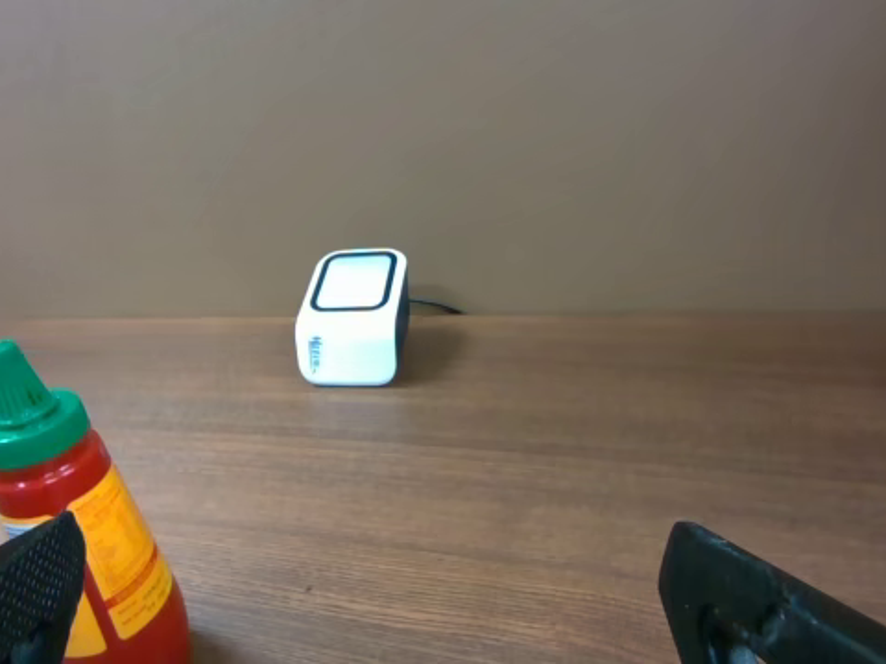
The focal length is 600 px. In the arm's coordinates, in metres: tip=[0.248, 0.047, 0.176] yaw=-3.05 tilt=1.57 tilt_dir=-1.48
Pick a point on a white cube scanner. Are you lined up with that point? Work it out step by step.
White cube scanner: at (353, 318)
Spot straight below the gripper: below the image
Error right in the image ≈ -0.036 m
Error up in the image ≈ 0.397 m
Image right, in the arm's axes = (cos(yaw), sin(yaw)) = (cos(-3.05), sin(-3.05)) = (-0.996, -0.091)
Image up, in the arm's axes = (-sin(yaw), cos(yaw)) = (0.091, -0.996)
Move = error right × image right + error up × image up = -0.036 × (-0.996, -0.091) + 0.397 × (0.091, -0.996) = (0.072, -0.392) m
Target = tip + move = (0.248, 0.047) + (0.072, -0.392) = (0.320, -0.345) m
Distance to move = √(0.072² + (-0.392)²) = 0.399 m
Lined up (within 0.02 m)? 0.399 ≥ 0.02, so no
